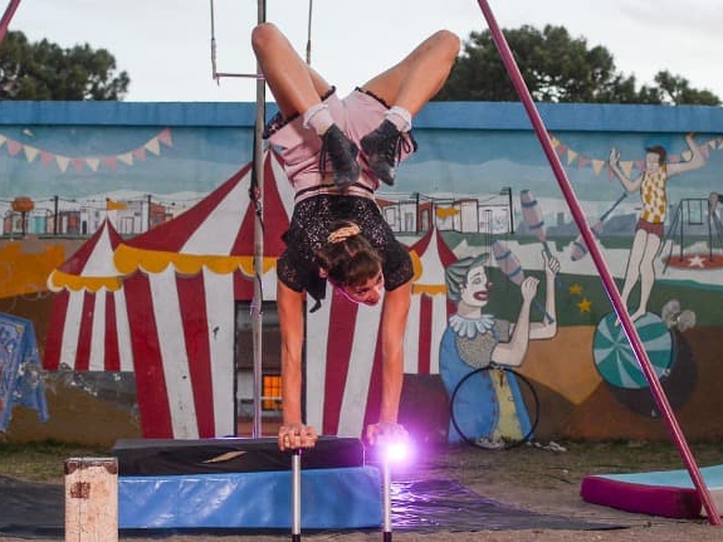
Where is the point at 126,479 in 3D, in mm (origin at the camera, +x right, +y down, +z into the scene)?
(-1254, 1113, 6137)

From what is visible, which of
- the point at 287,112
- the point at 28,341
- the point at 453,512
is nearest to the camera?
the point at 287,112

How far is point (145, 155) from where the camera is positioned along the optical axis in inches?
424

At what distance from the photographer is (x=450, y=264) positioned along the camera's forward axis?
1082 cm

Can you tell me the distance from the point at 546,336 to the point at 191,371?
3.31 metres

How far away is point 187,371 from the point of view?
34.7 ft

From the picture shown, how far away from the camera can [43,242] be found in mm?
10670

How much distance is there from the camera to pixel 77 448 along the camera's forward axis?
10524 mm

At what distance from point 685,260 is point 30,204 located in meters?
6.18

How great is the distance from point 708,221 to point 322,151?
6.78 metres

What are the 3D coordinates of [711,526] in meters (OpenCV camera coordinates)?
(1.96, 1.43, 6.46)

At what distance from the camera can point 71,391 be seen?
10.6 meters

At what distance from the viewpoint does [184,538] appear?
19.9 feet

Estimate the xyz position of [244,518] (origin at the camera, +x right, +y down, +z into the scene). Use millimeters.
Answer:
(-633, 1340, 6231)

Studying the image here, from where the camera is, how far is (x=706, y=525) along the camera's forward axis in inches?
256

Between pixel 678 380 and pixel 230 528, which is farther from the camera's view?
pixel 678 380

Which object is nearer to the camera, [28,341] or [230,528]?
[230,528]

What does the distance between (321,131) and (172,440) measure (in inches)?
99.1

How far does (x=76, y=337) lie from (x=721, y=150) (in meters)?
6.35

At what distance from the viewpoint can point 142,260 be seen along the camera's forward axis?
10668mm

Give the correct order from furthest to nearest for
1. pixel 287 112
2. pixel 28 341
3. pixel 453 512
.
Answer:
1. pixel 28 341
2. pixel 453 512
3. pixel 287 112

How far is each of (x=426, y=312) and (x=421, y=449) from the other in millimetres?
1265

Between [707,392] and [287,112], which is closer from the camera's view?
[287,112]
